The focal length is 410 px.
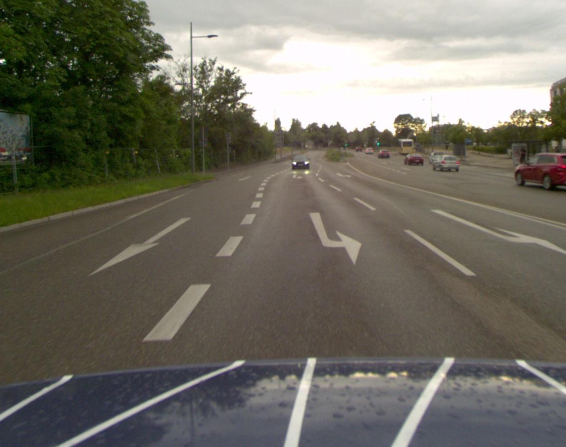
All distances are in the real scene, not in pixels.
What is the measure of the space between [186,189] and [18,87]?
8457 millimetres

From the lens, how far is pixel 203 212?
12.4 meters

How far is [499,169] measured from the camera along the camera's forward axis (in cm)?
3472

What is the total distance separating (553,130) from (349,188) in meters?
20.6

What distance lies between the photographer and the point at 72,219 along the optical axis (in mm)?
12347

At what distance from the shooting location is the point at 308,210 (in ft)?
38.9

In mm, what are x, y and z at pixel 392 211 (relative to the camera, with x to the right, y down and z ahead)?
(3019, -368, 11007)

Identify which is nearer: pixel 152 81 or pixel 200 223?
pixel 200 223

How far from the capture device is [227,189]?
20043 mm

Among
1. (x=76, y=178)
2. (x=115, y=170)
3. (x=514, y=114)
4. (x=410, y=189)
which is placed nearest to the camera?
(x=410, y=189)

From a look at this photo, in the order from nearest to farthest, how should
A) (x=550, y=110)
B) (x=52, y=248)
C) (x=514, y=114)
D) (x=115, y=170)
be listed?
(x=52, y=248) < (x=115, y=170) < (x=550, y=110) < (x=514, y=114)

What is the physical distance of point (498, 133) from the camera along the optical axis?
210ft

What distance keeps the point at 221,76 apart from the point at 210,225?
4233 centimetres

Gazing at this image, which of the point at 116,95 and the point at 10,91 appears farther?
the point at 116,95

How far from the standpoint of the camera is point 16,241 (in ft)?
31.5

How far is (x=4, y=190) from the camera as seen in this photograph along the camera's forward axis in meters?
16.8

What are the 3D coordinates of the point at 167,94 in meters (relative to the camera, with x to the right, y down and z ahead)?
(-9.89, -11.30, 34.73)

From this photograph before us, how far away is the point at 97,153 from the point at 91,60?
5833 millimetres

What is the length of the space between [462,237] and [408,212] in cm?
315

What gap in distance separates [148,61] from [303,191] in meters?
16.0

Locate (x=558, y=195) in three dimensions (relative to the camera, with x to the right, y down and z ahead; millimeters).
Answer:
(11035, -1111, 15477)

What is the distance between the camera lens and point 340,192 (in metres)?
16.5
